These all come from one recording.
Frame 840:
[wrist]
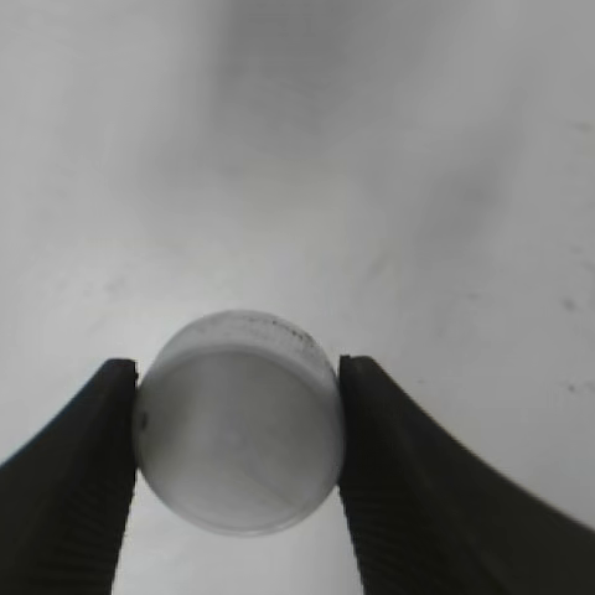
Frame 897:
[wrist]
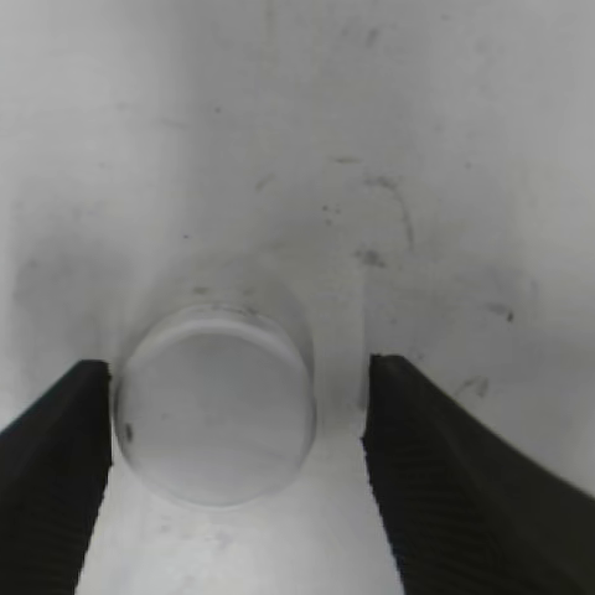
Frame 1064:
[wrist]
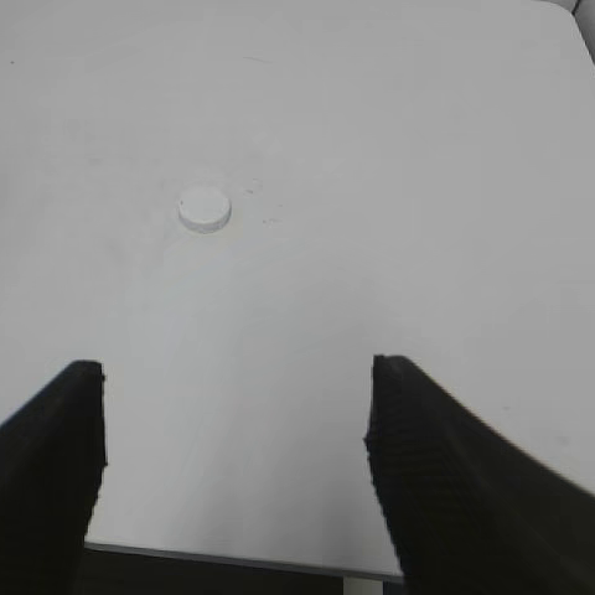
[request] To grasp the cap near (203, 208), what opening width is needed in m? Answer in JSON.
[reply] {"result_m": 0.041}
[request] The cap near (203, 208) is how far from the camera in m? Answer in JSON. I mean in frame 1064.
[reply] {"result_m": 0.462}
